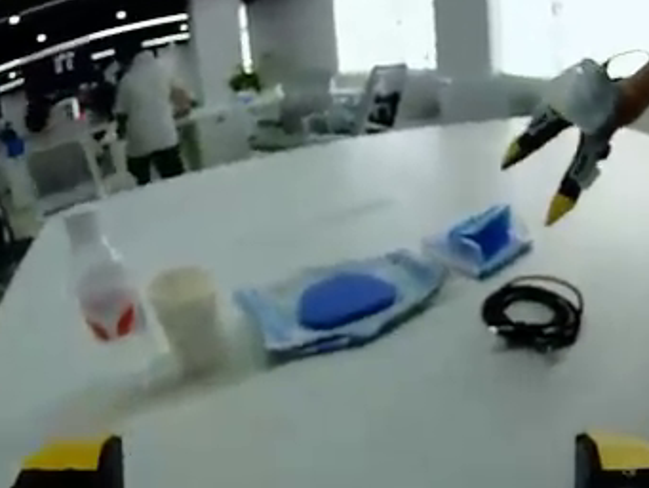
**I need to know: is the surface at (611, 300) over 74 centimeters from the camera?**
No.

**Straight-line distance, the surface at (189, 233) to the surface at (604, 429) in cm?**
67.0 centimeters.

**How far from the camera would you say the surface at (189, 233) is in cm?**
69.3 centimeters.

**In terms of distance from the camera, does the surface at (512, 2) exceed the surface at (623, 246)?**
Yes.

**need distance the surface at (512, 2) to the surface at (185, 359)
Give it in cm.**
303.8 centimeters.

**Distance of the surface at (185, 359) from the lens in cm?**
35.5 centimeters.

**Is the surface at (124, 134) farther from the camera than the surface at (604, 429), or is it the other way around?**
The surface at (124, 134).

